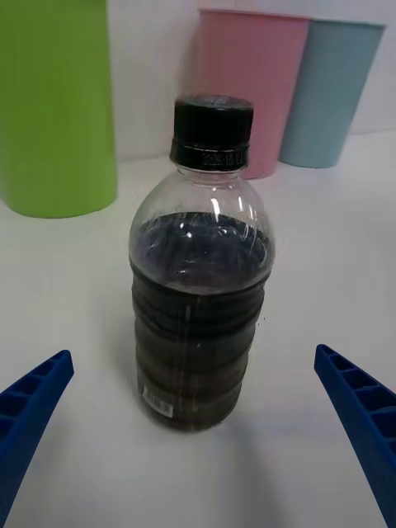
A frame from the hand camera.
the bottle located at x=200, y=272 aperture needed (centimetres): 6
